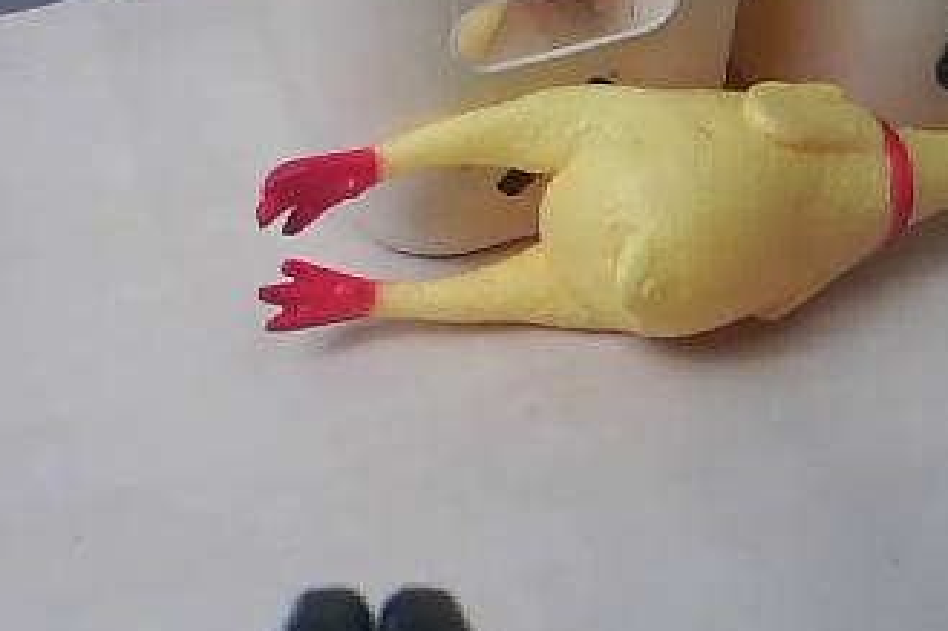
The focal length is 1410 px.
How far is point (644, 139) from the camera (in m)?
0.466
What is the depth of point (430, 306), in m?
0.507
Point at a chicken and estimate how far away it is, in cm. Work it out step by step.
Pixel: (698, 208)
Endpoints: (649, 90), (649, 335)
Span in pixels = 335 - 90 = 245 px
True span ~ 8.2 cm
Distance from the camera = focal length * true span / span in pixels = 1410 * 8.2 / 245 = 47.2 cm
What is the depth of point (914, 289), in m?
0.517
